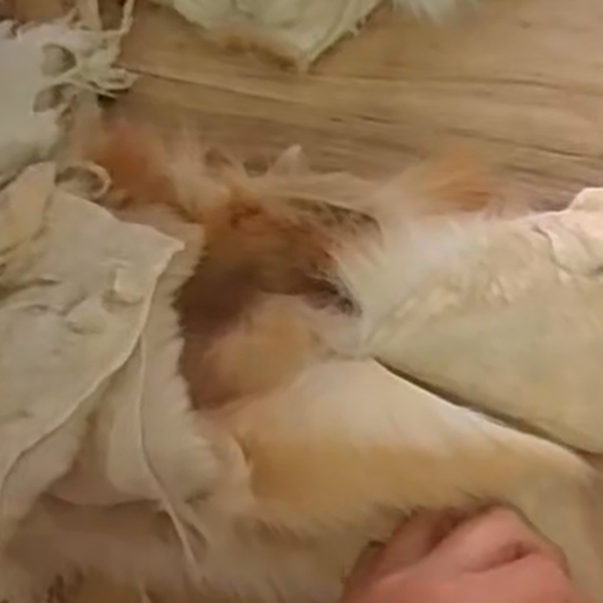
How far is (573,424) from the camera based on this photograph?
0.330 m

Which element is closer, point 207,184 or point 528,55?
point 207,184

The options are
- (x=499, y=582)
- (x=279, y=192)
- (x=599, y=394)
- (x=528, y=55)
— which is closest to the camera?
(x=499, y=582)

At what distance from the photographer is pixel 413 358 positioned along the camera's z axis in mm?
325

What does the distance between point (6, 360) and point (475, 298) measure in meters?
0.169

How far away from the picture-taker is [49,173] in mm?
389

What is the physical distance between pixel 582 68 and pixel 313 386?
8.59 inches

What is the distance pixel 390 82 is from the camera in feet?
1.475

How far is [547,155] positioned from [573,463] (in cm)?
15.3

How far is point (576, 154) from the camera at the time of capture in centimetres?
41.8

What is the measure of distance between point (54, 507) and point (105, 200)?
4.71 inches

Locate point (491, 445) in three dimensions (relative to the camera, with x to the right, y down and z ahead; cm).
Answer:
(6.2, 4.7, 31.5)

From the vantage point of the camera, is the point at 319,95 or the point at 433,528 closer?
the point at 433,528

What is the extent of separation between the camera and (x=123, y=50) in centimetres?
47.6

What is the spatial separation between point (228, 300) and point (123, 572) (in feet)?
0.352

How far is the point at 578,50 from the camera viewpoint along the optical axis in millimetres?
441

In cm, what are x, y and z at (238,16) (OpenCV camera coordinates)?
(-2.9, -13.2, 46.4)

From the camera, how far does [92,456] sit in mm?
344

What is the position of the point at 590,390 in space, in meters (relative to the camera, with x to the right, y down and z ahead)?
(0.099, 0.030, 0.326)

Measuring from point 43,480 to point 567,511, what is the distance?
0.596ft

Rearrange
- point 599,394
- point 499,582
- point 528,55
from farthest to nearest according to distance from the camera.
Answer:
point 528,55, point 599,394, point 499,582

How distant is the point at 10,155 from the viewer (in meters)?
0.430

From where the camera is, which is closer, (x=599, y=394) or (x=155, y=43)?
(x=599, y=394)
